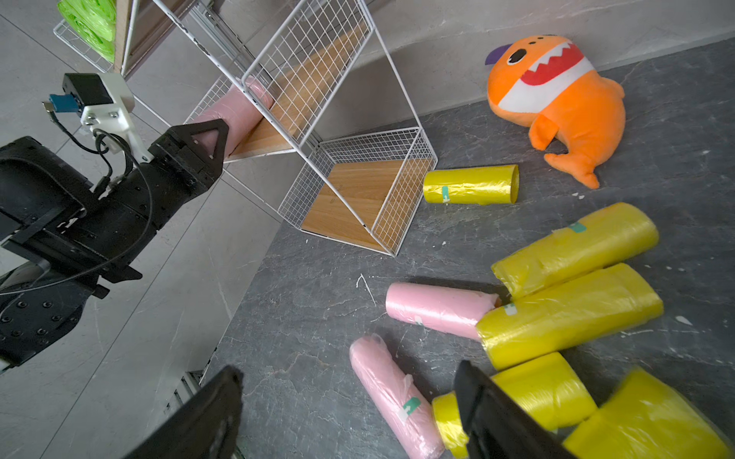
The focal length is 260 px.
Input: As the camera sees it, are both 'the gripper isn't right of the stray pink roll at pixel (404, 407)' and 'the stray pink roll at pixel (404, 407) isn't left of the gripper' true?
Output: yes
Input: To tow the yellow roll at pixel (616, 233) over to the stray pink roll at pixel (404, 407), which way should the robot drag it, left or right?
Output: left
